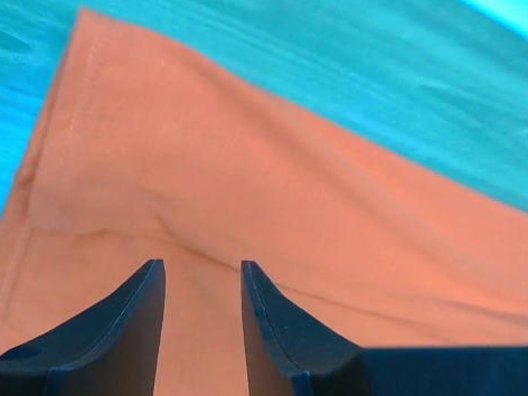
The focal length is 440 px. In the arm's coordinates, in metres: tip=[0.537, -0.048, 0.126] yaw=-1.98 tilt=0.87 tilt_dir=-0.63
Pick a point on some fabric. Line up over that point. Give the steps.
Fabric: pixel (163, 157)
Where the gripper would land: (160, 242)
Error right in the picture ≈ 0.003 m
Error up in the picture ≈ 0.049 m
Picture right, in the arm's axes = (cos(yaw), sin(yaw)) = (cos(-1.98), sin(-1.98)) = (-0.398, -0.917)
Picture up, in the arm's axes = (-sin(yaw), cos(yaw)) = (0.917, -0.398)
Move = error right · picture right + error up · picture up = 0.003 · (-0.398, -0.917) + 0.049 · (0.917, -0.398) = (0.044, -0.022) m
New position = tip + move = (0.537, -0.048) + (0.044, -0.022) = (0.581, -0.070) m
Distance to move = √(0.044² + (-0.022)²) = 0.049 m
Lined up to begin with (within 0.02 m)? 0.049 ≥ 0.02, so no
